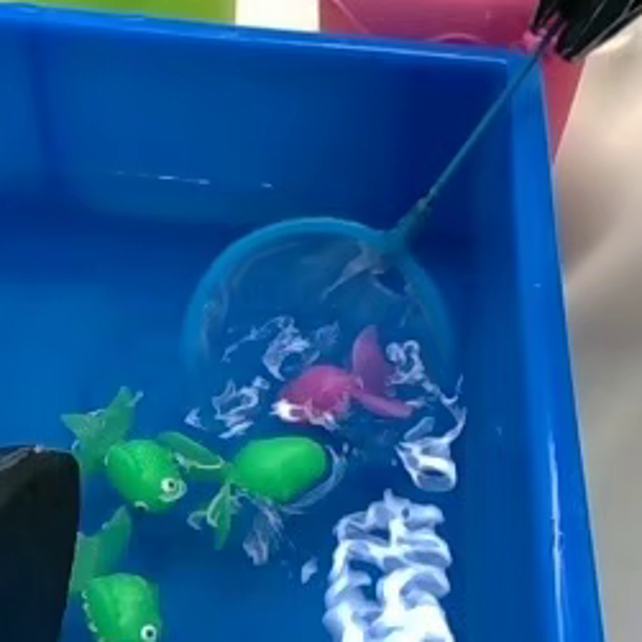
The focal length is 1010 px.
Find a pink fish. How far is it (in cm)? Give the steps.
Location: (318, 395)
Edges: (284, 421), (392, 368)
Size in pixels = sqrt((392 - 284)^2 + (421 - 368)^2) = 120 px
True size ≈ 3.3 cm
Depth = focal length * true size / size in pixels = 1010 * 3.3 / 120 = 27.8 cm
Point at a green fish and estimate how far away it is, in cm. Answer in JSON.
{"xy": [141, 466], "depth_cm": 23.1}
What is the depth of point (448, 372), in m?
0.27
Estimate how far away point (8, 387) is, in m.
0.27
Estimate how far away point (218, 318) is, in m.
0.28
